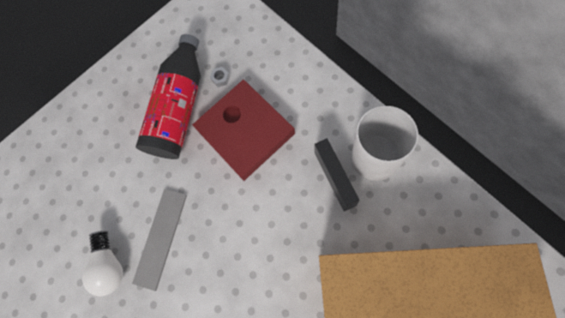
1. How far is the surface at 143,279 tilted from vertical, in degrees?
90°
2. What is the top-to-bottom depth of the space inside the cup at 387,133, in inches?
4 inches
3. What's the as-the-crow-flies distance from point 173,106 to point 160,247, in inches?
8 inches
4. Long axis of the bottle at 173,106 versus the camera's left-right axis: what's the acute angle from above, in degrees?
79°
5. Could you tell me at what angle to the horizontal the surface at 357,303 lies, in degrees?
0°
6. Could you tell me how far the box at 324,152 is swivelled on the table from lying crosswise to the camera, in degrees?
66°
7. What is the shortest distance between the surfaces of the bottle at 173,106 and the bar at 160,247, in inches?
2 inches
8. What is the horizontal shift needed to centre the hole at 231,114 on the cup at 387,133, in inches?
8 inches
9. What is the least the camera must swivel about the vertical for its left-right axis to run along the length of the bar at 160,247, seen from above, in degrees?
76°
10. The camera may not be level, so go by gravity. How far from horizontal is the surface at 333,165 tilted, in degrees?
0°
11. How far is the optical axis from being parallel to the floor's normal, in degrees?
16°
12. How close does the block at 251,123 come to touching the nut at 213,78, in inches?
1 inch
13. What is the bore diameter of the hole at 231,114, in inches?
1 inch
